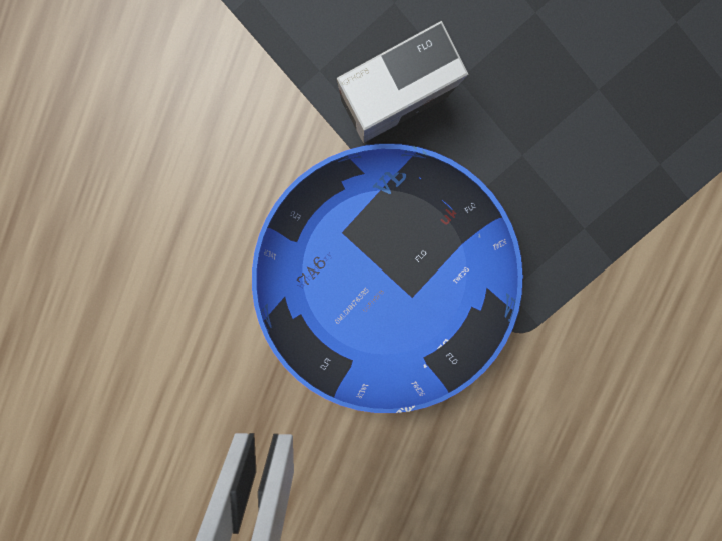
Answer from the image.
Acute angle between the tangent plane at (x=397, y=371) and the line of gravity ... 41°
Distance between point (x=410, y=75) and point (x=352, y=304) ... 122 mm
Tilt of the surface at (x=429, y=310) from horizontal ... 0°
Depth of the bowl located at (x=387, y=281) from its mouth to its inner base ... 32 mm
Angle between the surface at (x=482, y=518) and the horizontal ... 0°
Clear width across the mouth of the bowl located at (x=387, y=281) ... 120 mm
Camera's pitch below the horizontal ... 83°
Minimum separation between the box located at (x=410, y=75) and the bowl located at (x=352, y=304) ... 4 mm
